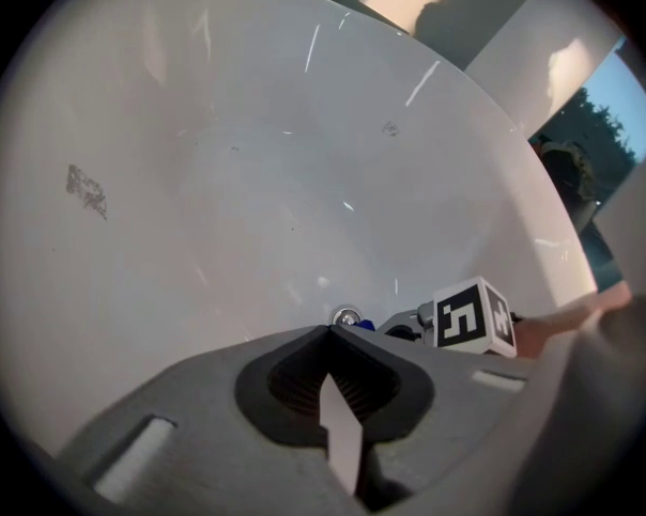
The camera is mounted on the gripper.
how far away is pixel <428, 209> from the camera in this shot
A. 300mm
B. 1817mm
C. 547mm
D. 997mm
A
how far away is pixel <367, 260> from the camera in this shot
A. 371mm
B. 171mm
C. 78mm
A
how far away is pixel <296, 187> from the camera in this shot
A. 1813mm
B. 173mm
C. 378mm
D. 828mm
C
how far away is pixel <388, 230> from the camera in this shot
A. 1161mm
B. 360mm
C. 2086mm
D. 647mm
B
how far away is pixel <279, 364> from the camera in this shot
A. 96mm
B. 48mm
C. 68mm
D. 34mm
C
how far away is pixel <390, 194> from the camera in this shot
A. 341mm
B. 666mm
A
